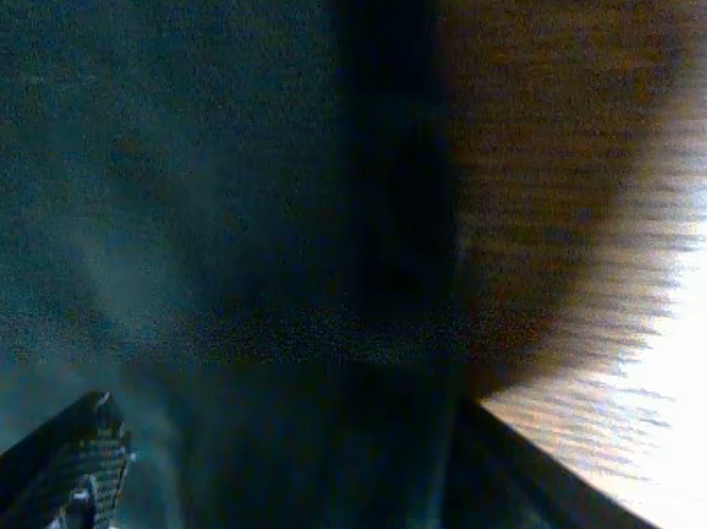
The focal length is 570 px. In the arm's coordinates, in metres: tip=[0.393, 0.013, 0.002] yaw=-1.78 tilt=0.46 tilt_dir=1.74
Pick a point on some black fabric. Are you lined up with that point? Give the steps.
Black fabric: pixel (81, 163)
Where the gripper would land: (298, 377)
Error right in the image ≈ -0.043 m
Error up in the image ≈ 0.034 m
Image right, in the arm's axes = (cos(yaw), sin(yaw)) = (cos(-1.78), sin(-1.78)) = (-0.208, -0.978)
Image up, in the arm's axes = (-sin(yaw), cos(yaw)) = (0.978, -0.208)
Move = error right · image right + error up · image up = -0.043 · (-0.208, -0.978) + 0.034 · (0.978, -0.208) = (0.042, 0.035) m
Goal = tip + move = (0.393, 0.013) + (0.042, 0.035) = (0.435, 0.048) m
Length of the move = √(0.042² + 0.035²) = 0.055 m
Lined up (within 0.02 m)? 0.055 ≥ 0.02, so no
